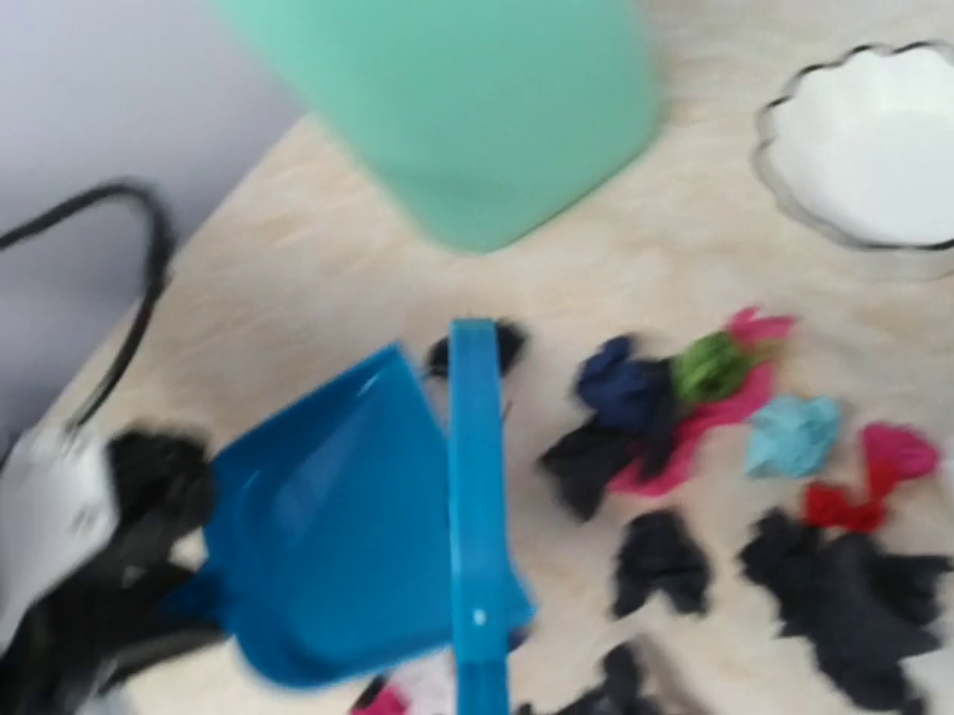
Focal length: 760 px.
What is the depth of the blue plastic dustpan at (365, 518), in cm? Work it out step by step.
True size ≈ 13.6 cm
Endpoints: (342, 678), (390, 347)
Size in pixels = √((390 - 342)² + (678 - 347)²) = 334 px
Depth = focal length × true size / size in pixels = 760 × 13.6 / 334 = 30.9 cm
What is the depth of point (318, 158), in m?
0.618
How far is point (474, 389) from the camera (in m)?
0.130
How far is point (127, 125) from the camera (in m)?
0.596
